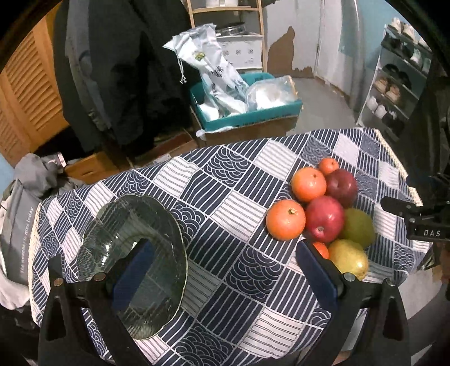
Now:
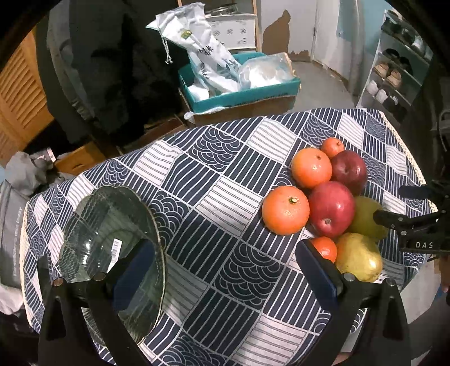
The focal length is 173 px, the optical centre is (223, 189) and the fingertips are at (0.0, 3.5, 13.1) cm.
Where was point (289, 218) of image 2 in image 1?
[288, 226]
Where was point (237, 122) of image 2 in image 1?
[246, 143]
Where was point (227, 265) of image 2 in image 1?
[236, 264]
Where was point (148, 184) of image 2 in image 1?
[167, 195]
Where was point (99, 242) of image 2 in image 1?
[117, 245]
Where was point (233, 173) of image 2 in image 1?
[242, 188]
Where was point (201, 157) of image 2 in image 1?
[215, 173]
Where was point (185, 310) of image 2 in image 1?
[200, 303]
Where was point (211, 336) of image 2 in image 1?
[221, 325]
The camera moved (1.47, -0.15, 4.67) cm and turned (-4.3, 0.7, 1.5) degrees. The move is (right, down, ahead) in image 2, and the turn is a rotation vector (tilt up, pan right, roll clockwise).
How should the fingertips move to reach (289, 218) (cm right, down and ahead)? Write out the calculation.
Match in image 1: (288, 226)
Lens distortion: small
With the camera's turn undone = (288, 226) rotated by (4.3, -0.7, -1.5) degrees = (286, 211)
Parallax in y = 211 - 218 = -7 px, too small to triangulate
Estimated depth ≈ 19.0 cm
Right of the camera ≈ 7.6 cm
Down from the camera ≈ 3.4 cm
From the fingertips = (right, down, depth) - fingertips = (7.6, 3.4, 19.0) - (0.0, 3.5, 13.1) = (7.6, -0.1, 5.9) cm
Between the fingers? no
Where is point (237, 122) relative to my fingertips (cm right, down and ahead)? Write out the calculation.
Match in image 1: (246, 143)
Lens distortion: small
With the camera's turn undone = (246, 143) rotated by (4.3, -0.7, -1.5) degrees = (243, 128)
Parallax in x = 243 - 237 = 6 px, too small to triangulate
Estimated depth ≈ 30.4 cm
Right of the camera ≈ 2.5 cm
Down from the camera ≈ -12.6 cm
From the fingertips = (right, down, depth) - fingertips = (2.5, -12.6, 30.4) - (0.0, 3.5, 13.1) = (2.5, -16.1, 17.3) cm
Between the fingers? no
